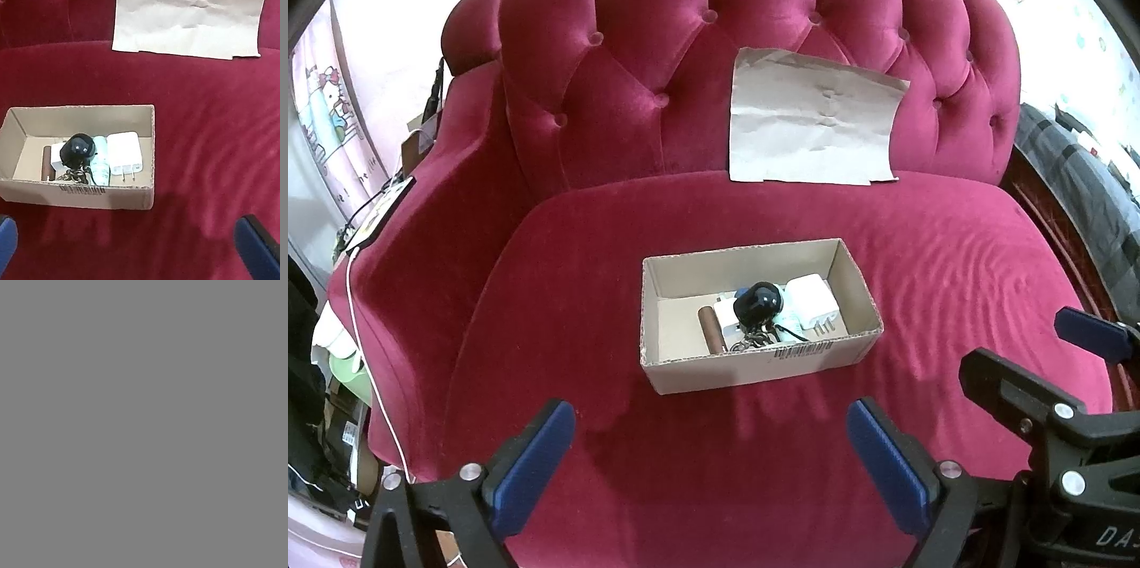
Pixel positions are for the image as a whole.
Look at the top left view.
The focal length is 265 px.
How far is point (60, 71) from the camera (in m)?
0.51
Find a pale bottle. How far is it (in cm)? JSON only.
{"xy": [101, 166], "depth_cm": 34.5}
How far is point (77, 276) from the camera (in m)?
0.28
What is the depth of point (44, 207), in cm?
33.7
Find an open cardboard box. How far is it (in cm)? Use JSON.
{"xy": [4, 184], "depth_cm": 30.1}
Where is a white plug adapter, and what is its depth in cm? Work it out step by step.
Position in the image: (126, 158)
Endpoints: (121, 132), (126, 173)
Size in the image = √((126 − 121)² + (173 − 132)²) = 41 px
Real size ≈ 5.6 cm
Depth = focal length × real size ÷ size in the image = 265 × 5.6 ÷ 41 = 36.2 cm
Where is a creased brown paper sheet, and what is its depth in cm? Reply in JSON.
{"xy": [193, 1], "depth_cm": 47.9}
